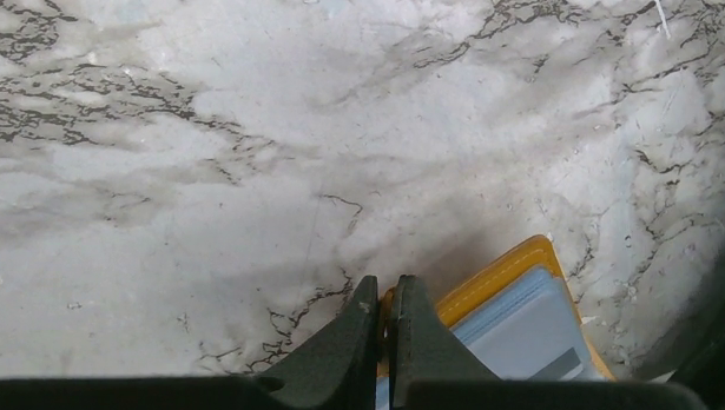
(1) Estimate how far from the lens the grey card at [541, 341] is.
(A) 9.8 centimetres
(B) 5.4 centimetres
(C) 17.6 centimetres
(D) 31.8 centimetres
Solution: C
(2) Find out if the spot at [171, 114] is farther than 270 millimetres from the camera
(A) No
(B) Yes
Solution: A
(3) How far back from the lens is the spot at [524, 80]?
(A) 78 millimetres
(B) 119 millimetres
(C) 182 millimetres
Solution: C
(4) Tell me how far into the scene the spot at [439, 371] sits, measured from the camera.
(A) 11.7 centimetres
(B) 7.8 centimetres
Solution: B
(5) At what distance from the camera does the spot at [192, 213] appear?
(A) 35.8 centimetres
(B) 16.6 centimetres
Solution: B
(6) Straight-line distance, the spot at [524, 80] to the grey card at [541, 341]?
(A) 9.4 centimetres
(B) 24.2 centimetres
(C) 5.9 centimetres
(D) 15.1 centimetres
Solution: A
